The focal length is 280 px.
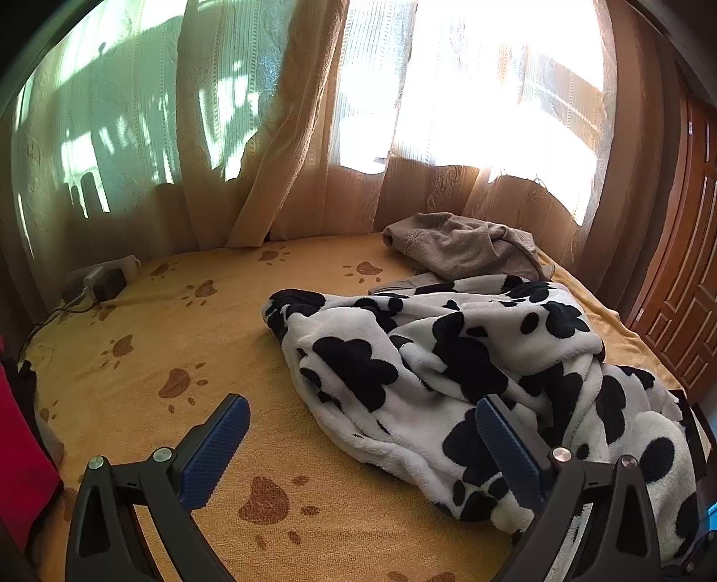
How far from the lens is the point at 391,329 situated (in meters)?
0.28

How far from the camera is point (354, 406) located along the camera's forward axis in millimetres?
209

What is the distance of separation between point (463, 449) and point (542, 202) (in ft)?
2.19

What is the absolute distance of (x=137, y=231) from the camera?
1.365 feet

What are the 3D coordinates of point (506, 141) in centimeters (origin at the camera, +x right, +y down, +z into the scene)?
(31.5, -38.1, 45.2)

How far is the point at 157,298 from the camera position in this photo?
0.36 m

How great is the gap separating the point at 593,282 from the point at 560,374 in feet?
2.75

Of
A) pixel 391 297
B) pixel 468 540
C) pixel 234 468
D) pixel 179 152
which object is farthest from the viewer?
pixel 179 152

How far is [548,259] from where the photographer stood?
1.650 feet

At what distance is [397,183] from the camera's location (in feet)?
1.62

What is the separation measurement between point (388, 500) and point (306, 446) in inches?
3.12

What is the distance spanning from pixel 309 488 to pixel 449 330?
0.17m

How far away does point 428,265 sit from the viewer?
408 millimetres

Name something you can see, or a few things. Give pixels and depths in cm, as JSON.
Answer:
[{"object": "bed", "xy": [135, 340], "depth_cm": 28.4}, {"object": "beige garment", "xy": [466, 246], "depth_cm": 38.5}, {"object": "curtains", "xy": [269, 134], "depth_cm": 35.2}]

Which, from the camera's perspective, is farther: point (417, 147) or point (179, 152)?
point (417, 147)

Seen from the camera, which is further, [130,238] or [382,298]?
[130,238]

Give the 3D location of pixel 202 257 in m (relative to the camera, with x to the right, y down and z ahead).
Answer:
(-0.312, -0.116, 0.469)

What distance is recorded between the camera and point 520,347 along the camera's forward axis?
20.1cm
